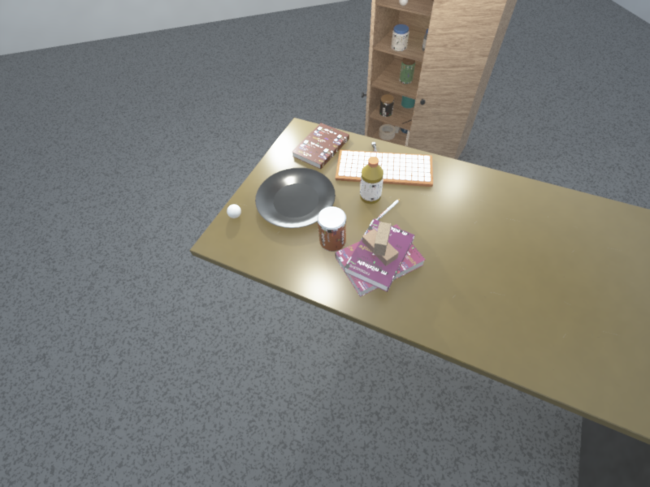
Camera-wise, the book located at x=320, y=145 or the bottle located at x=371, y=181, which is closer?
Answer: bottle
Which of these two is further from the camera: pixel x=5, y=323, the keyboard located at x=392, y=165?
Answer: pixel x=5, y=323
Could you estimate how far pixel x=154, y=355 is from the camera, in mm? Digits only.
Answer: 1661
